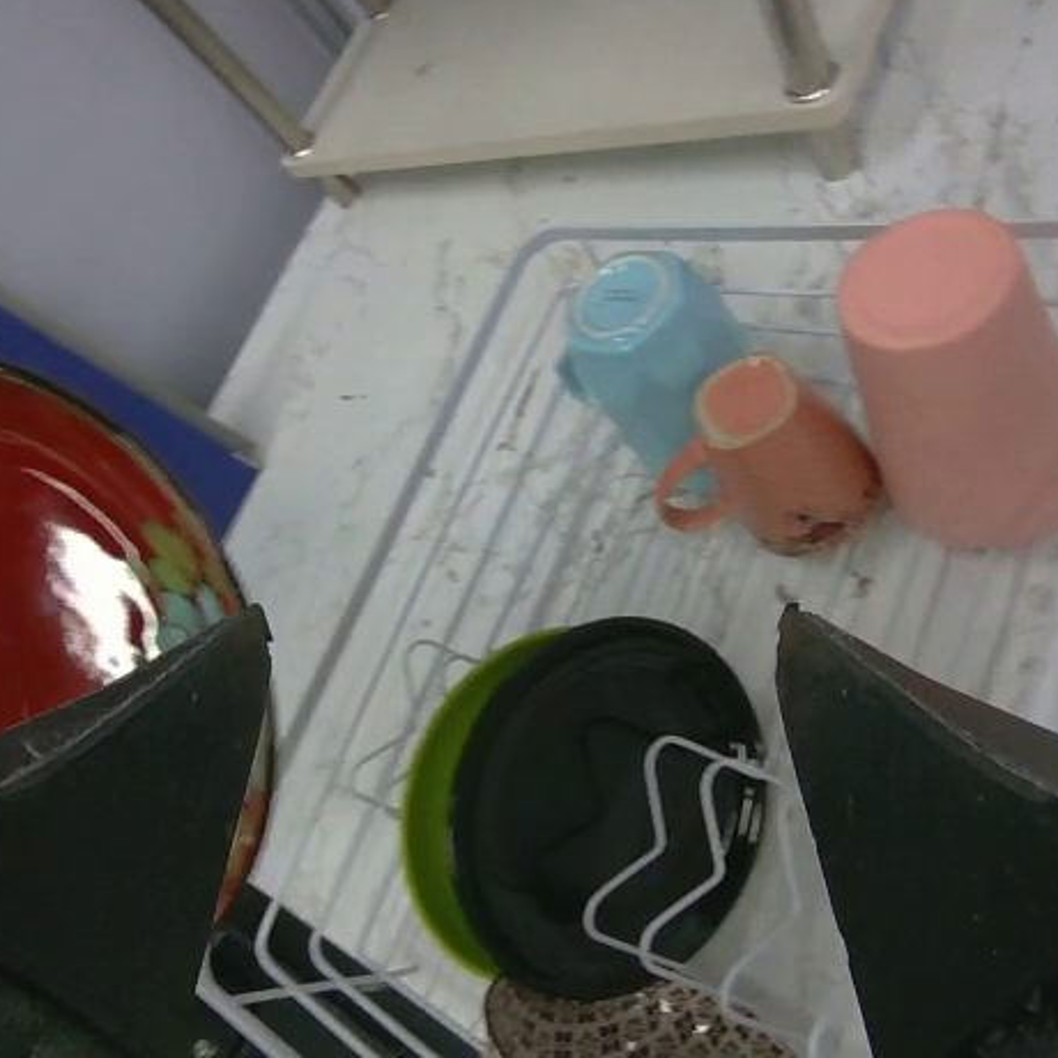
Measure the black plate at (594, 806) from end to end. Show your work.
Actual size ≈ 14.3 cm
Edge pixels: (595, 621), (621, 995)
Size in pixels = √((621 − 595)² + (995 − 621)²) = 375 px
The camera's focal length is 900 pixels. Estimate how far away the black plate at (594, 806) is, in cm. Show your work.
Distance = focal length × actual size / size in pixels = 900 × 14.3 / 375 = 34.3 cm
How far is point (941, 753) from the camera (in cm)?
8.9
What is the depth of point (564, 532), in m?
0.533
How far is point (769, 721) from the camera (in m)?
0.422
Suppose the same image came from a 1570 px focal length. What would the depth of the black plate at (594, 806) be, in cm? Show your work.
Distance = focal length × actual size / size in pixels = 1570 × 14.3 / 375 = 59.9 cm
